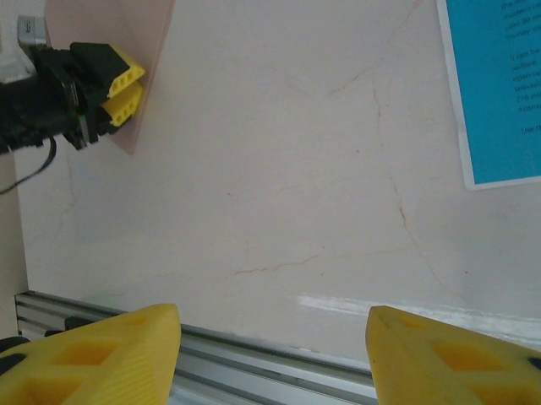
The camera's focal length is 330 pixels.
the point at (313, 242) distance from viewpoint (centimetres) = 28.0
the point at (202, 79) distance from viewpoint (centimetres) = 33.5
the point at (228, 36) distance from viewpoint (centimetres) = 31.3
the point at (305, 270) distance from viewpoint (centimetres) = 28.6
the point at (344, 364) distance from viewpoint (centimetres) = 27.3
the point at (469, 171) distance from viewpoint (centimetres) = 21.4
